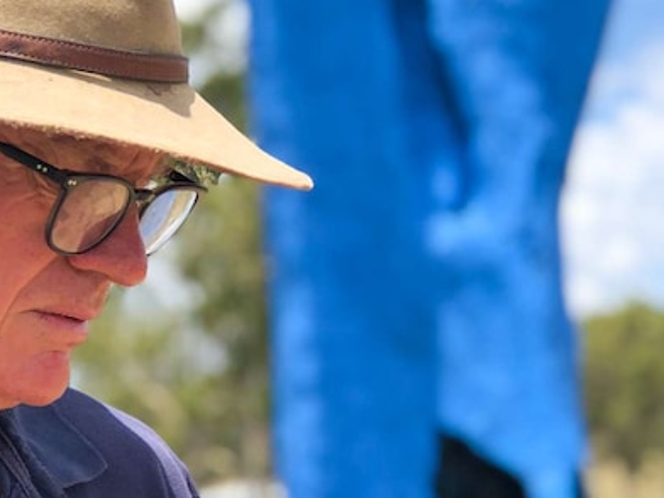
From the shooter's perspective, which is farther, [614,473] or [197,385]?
[614,473]

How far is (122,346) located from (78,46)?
73.0ft

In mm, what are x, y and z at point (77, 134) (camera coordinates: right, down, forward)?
(-224, -100, 1414)

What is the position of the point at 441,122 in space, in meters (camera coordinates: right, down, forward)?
(0.34, -0.40, 5.13)

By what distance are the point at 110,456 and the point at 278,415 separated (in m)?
3.35

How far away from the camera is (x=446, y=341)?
196 inches

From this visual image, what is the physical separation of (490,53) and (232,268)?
13494 mm

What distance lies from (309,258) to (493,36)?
88cm

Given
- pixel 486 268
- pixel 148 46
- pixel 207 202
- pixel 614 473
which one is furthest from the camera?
pixel 614 473

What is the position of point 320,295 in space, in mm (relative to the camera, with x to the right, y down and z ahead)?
(-35, 143, 5020)

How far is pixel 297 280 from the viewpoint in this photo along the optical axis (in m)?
5.05

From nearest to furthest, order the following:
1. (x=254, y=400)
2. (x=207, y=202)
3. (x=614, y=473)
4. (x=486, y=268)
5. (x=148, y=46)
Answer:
(x=148, y=46)
(x=486, y=268)
(x=207, y=202)
(x=254, y=400)
(x=614, y=473)

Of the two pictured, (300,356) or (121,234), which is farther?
(300,356)

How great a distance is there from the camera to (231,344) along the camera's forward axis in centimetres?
2020

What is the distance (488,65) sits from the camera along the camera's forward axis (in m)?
4.97

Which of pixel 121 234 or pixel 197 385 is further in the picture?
pixel 197 385

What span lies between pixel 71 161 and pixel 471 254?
349 cm

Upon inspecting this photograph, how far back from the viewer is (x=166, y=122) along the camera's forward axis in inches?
58.9

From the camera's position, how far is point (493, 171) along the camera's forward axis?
4976mm

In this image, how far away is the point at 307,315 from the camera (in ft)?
16.5

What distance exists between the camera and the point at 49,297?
60.3 inches

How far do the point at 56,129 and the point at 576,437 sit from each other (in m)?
3.73

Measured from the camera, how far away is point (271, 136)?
16.8 ft
